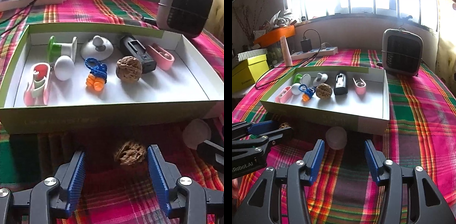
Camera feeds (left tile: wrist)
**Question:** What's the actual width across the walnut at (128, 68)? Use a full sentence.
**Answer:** The walnut at (128, 68) is approximately 2.9 cm in width.

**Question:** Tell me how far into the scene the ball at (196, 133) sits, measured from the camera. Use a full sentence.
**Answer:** The ball at (196, 133) is at a depth of 14.7 cm.

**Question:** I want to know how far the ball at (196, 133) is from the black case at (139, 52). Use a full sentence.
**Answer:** The estimated distance from the black case at (139, 52) to the ball at (196, 133) is 12.1 cm.

